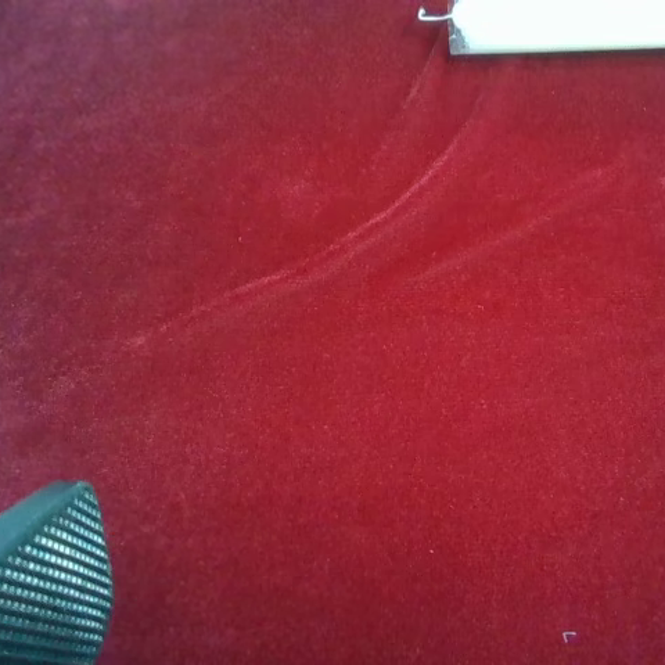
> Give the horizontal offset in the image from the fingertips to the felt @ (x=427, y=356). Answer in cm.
left 0.1 centimetres
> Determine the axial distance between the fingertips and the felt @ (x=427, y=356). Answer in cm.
approximately 28.2 centimetres
